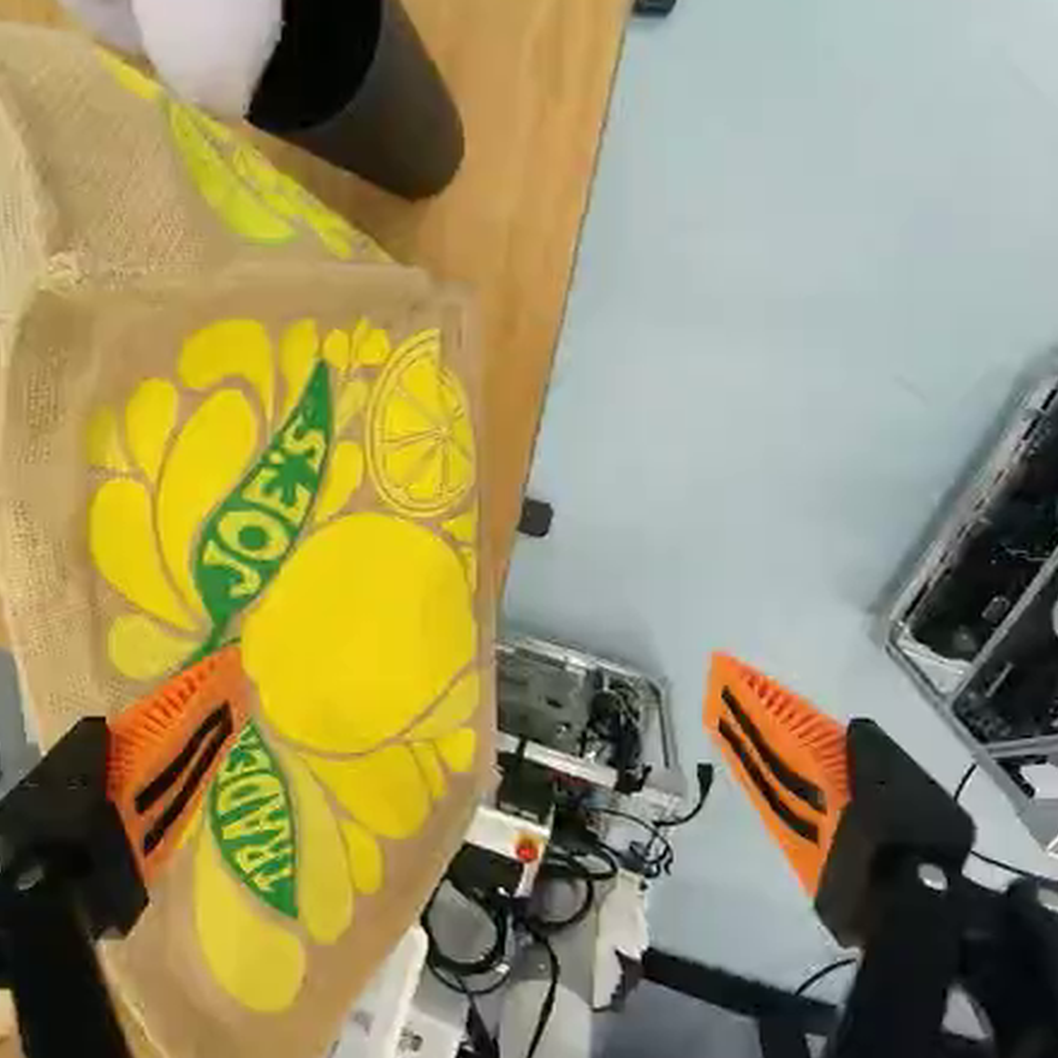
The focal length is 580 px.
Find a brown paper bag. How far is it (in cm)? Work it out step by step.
Pixel: (220, 412)
Opposite edges: (107, 57), (385, 952)
Apparent size = sqrt((385 - 107)^2 + (952 - 57)^2) = 937 px
True size: about 43.2 cm
Depth = focal length * true size / apparent size = 580 * 43.2 / 937 = 26.7 cm
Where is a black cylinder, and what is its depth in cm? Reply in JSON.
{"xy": [325, 63], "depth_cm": 30.6}
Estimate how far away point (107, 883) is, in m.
0.113
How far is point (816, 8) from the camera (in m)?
0.837
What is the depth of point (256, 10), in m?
0.231
